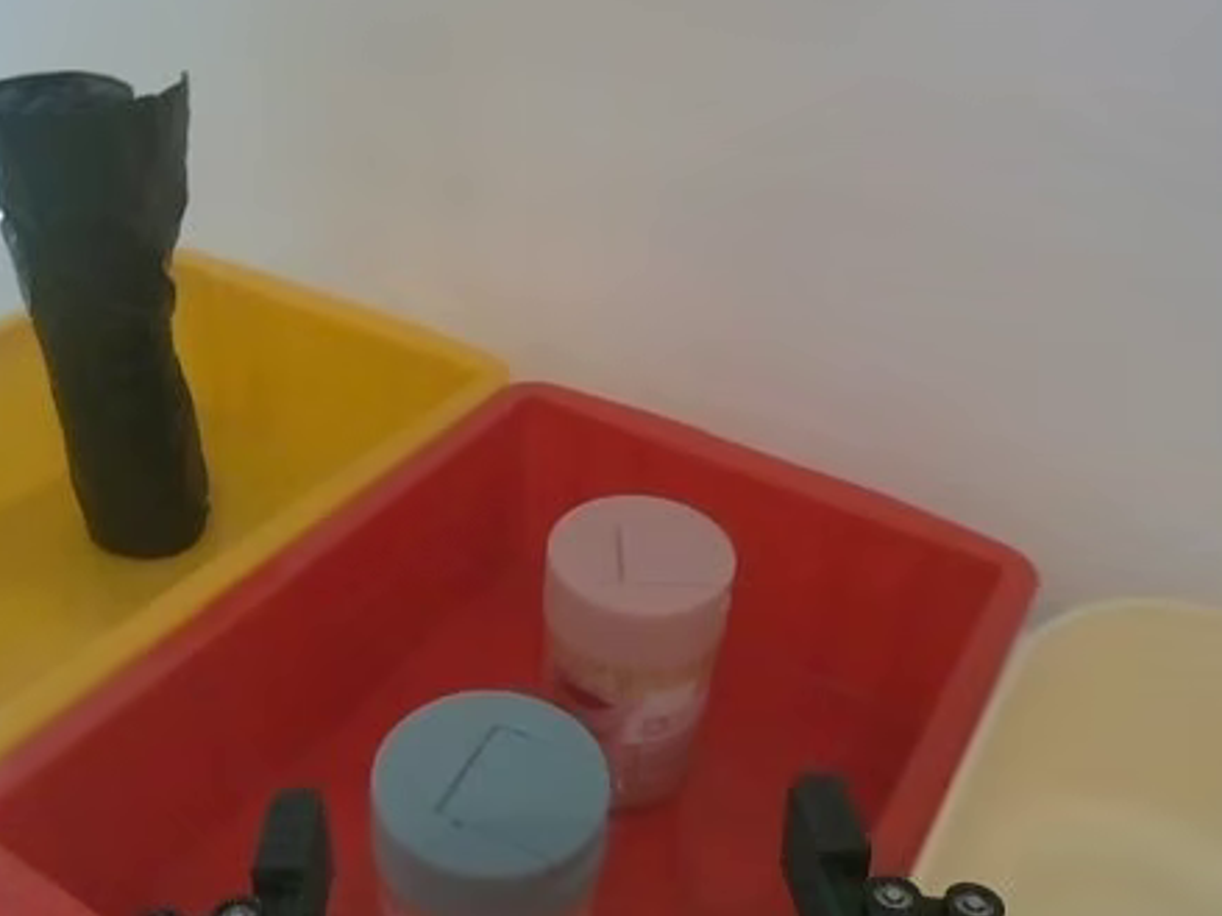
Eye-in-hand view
Operator: distance from the white-lidded jar at (638, 636) to the blue-lidded jar at (491, 856)?
Robot: around 3.2 in
Operator: What's the overall length of the white-lidded jar at (638, 636)?
Robot: around 3.4 in
Operator: which is nearer, the blue-lidded jar at (491, 856) or the white-lidded jar at (638, 636)
Robot: the blue-lidded jar
Operator: What's the white-lidded jar at (638, 636)'s width?
Robot: around 1.7 in
